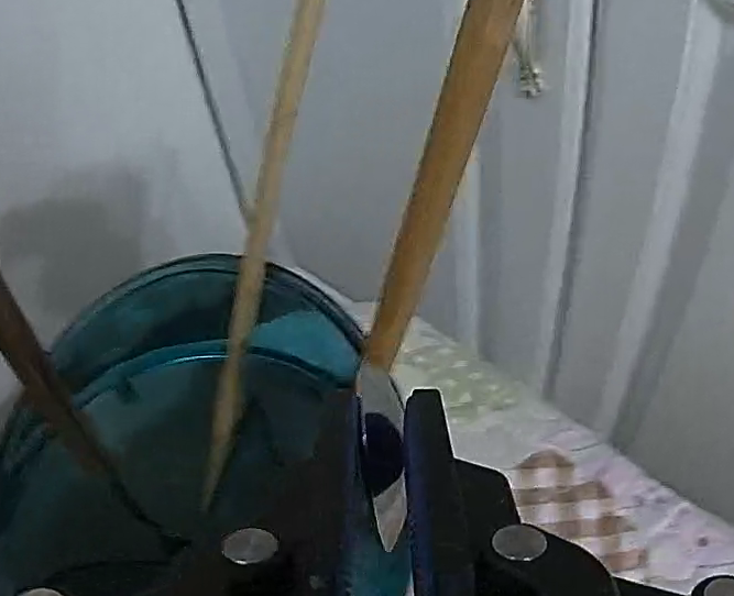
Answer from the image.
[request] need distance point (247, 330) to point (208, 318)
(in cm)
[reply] Approximately 1.6 cm
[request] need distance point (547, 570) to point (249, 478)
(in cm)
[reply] Approximately 13.0 cm
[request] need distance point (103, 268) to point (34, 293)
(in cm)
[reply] Approximately 9.1 cm
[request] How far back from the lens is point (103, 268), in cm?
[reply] Approximately 74.0 cm
